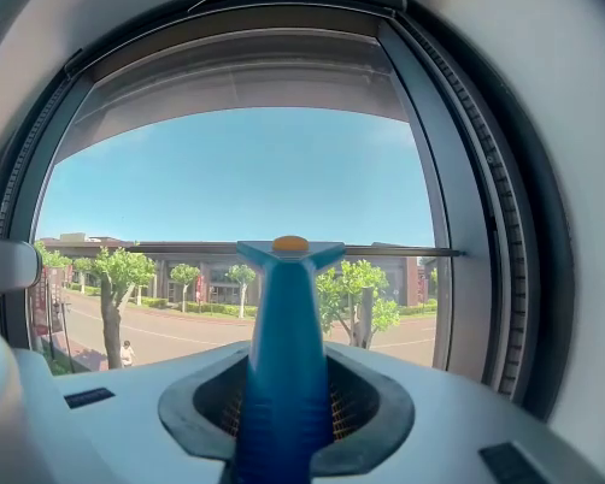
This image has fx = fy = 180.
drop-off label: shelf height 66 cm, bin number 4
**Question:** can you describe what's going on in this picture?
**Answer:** a blue object with an orange top stands upright in front of a big window, seen through a wide, curved lens. outside there's a road with green trees along it, a long low building and a clear blue sky. someone in light clothes is near the bottom left of the view outside.

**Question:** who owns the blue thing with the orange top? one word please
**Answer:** unknown

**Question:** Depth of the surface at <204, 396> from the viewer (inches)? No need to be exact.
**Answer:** approximately 2 inches

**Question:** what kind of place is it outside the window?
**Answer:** it's a sunny street with trees and a low building.

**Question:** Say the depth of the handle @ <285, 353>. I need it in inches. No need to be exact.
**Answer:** approximately 3 inches

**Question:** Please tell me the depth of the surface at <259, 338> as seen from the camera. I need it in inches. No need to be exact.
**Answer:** approximately 3 inches

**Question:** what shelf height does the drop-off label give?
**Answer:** 66 cm

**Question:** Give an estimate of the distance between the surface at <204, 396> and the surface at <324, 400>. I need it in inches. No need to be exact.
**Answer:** approximately 2 inches

